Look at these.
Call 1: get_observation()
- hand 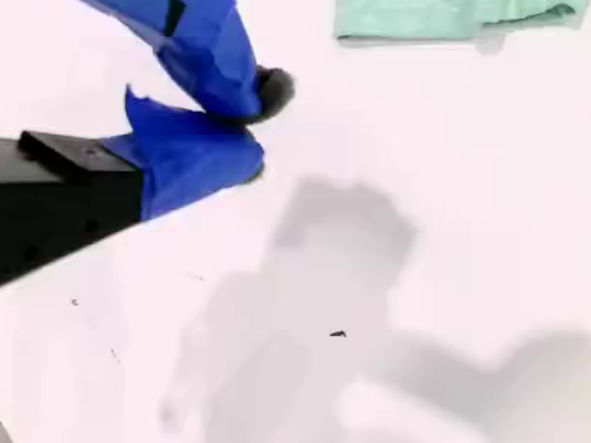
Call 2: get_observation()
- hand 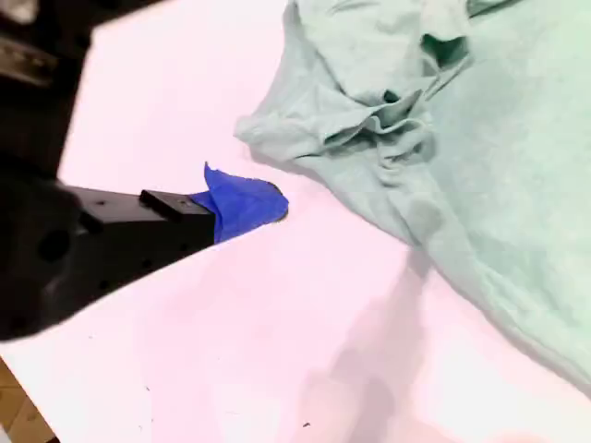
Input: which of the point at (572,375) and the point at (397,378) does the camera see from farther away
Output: That would be the point at (397,378).
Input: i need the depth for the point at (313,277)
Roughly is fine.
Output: 21 centimeters.
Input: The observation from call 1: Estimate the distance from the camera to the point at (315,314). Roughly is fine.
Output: It's 17 centimeters away.
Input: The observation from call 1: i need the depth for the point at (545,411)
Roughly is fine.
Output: It's about 14 centimeters away.
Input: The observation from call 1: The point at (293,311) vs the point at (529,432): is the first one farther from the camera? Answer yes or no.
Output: Yes.
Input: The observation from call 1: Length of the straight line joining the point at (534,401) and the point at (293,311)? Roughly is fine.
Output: Straight line: 7 centimeters.
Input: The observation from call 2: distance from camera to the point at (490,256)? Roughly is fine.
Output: It's roughly 16 centimeters from the lens.
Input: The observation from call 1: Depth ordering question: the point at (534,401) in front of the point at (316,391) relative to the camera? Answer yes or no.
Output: Yes.
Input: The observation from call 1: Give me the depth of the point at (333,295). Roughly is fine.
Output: The camera is 17 centimeters from the point at (333,295).
